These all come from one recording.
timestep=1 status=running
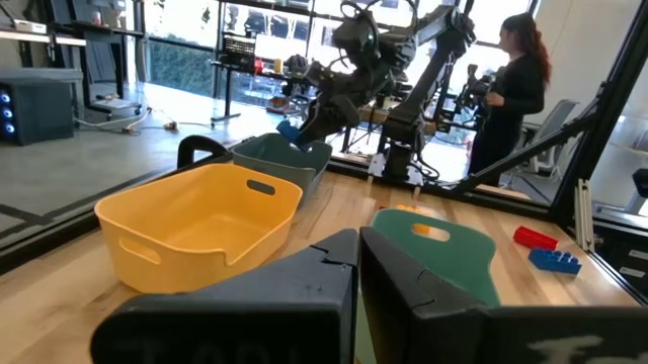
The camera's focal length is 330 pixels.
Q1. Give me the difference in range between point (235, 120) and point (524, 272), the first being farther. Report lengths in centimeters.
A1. ~344.3cm

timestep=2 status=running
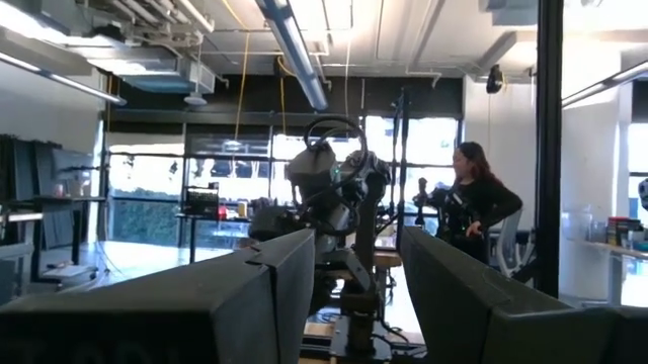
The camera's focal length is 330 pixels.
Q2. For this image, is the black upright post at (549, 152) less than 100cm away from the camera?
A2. yep

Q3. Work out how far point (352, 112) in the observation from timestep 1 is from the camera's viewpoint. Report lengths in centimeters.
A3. ~52.9cm

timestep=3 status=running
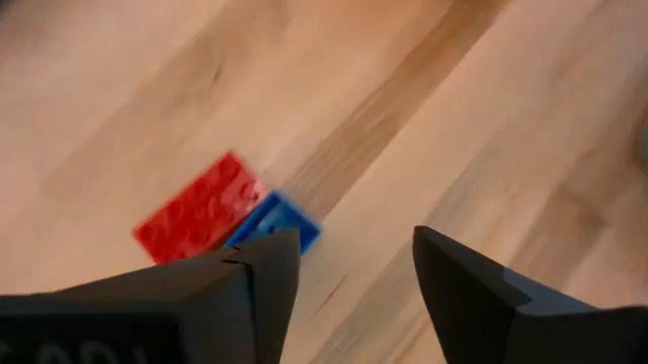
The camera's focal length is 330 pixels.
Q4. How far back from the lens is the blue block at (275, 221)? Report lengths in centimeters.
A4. ~15.5cm

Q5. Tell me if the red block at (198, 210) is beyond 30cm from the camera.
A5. nope

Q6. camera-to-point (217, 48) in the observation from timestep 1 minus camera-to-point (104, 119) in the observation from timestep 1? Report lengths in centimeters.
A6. ~53.6cm

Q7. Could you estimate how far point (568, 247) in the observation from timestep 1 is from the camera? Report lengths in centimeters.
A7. ~59.8cm

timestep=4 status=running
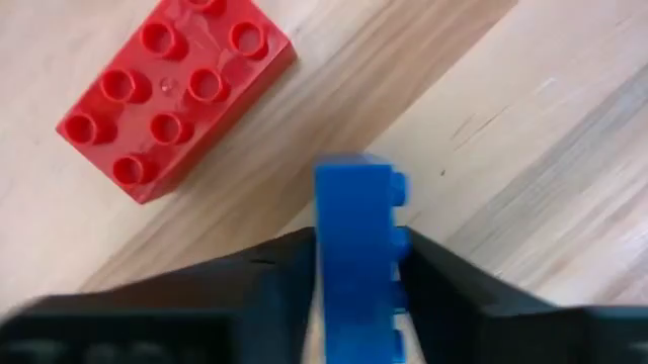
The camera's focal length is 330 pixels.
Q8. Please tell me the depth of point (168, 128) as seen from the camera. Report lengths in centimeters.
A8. ~8.5cm

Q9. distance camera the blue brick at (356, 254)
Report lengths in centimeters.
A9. ~8.0cm

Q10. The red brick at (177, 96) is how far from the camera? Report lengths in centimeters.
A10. ~8.3cm

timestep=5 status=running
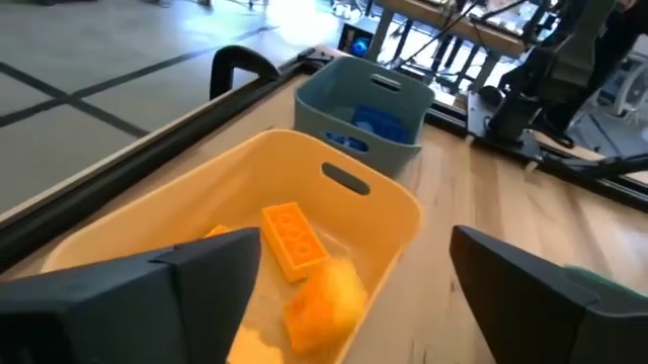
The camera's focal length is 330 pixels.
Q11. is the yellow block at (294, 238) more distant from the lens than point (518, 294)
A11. yep

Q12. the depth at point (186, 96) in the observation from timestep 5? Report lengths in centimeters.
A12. ~194.9cm

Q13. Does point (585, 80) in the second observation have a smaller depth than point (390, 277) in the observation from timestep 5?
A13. nope

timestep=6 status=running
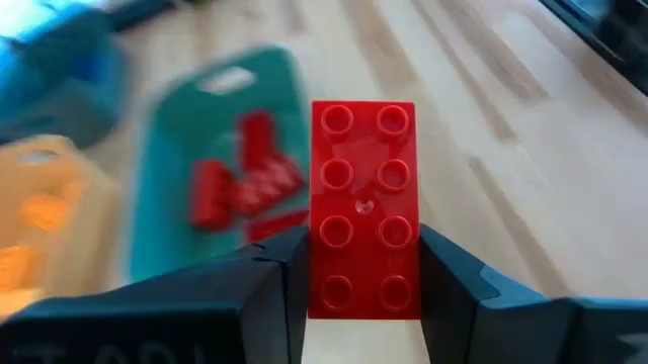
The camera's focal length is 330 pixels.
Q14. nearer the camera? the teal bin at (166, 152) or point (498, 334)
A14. point (498, 334)

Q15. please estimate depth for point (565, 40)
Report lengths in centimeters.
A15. ~29.7cm

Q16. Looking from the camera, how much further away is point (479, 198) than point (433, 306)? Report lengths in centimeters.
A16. ~18.1cm

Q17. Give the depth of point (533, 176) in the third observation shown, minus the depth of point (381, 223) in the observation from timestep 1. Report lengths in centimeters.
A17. -21.3cm

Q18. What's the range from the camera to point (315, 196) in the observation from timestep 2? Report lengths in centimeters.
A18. ~41.2cm

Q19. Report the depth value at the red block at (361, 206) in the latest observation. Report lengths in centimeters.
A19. ~8.8cm

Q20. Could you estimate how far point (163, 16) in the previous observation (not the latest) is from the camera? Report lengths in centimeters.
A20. ~280.3cm

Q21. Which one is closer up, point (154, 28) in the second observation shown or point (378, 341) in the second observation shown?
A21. point (378, 341) in the second observation shown

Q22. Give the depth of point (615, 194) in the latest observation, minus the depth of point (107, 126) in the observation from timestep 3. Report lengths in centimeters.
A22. 4.7cm

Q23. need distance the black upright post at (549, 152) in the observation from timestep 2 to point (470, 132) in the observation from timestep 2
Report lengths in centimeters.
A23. ~364.3cm

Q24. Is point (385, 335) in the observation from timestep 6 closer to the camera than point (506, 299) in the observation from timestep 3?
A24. nope

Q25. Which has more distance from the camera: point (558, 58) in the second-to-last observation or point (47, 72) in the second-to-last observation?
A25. point (47, 72) in the second-to-last observation

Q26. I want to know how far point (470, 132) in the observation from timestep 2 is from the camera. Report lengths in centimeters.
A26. ~400.3cm

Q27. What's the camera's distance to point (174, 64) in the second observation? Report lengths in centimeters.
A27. ~386.7cm

